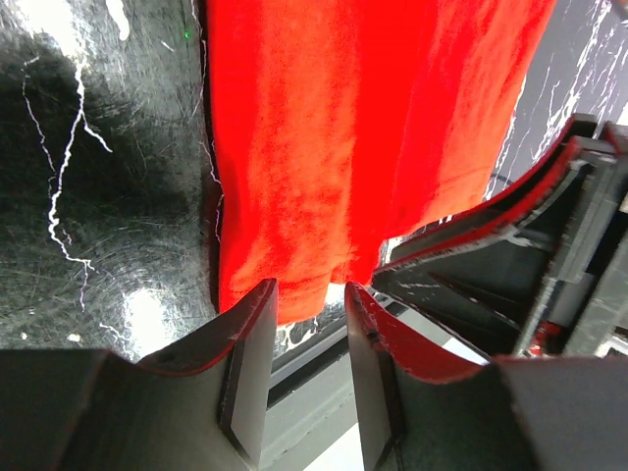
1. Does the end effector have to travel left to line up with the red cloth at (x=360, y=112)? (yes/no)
no
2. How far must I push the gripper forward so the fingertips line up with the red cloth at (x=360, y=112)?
0.074 m
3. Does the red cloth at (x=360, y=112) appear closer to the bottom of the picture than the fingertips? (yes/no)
no
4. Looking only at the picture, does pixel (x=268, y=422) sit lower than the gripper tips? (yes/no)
yes
